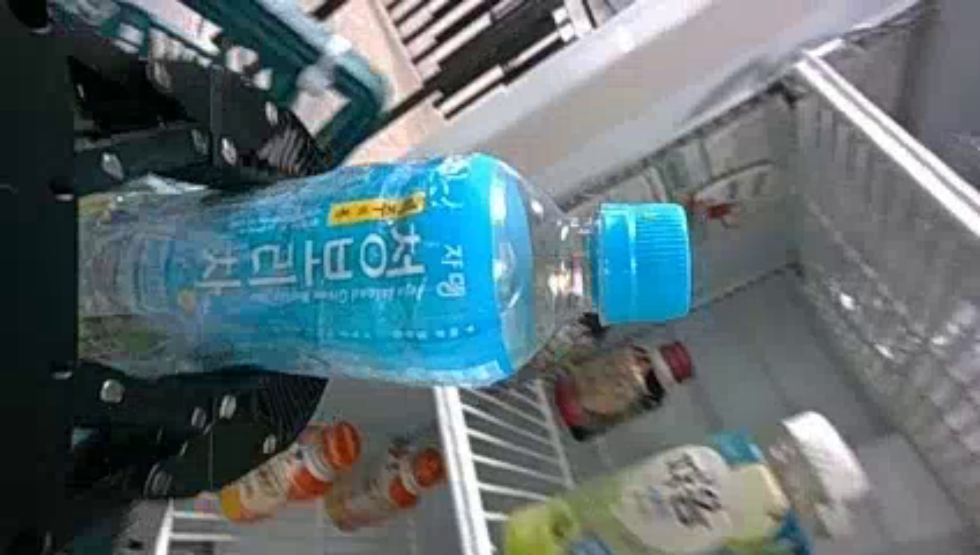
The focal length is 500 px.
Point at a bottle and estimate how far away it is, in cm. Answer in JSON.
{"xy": [398, 271], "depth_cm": 12.1}
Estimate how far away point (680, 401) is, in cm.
58.3
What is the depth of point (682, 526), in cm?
23.4
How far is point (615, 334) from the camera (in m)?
0.588
